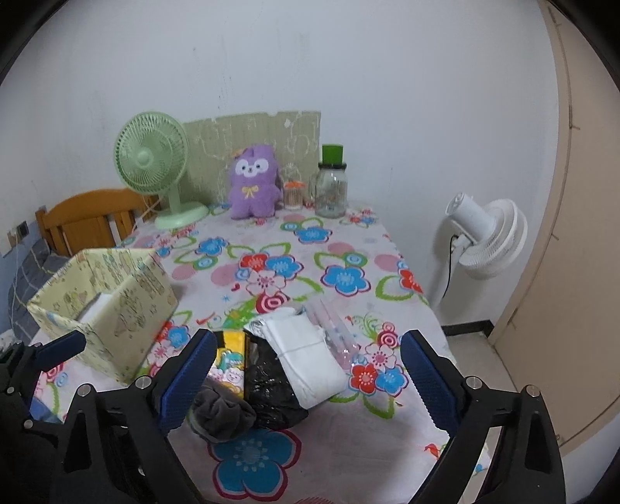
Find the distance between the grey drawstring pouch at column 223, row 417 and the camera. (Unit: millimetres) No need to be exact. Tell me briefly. About 150 mm from the camera.
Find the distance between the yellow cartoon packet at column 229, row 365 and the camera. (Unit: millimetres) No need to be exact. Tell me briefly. About 200 mm from the camera.
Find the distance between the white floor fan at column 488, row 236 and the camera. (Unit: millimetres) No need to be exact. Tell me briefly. About 560 mm from the camera.
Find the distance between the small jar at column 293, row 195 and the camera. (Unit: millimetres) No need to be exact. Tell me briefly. About 632 mm from the camera.
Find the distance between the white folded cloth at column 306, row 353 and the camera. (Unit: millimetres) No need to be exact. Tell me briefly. About 203 mm from the camera.
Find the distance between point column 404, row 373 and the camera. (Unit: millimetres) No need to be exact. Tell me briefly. About 233 mm from the camera.
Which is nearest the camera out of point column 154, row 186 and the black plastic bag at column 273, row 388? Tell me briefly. Looks like the black plastic bag at column 273, row 388.
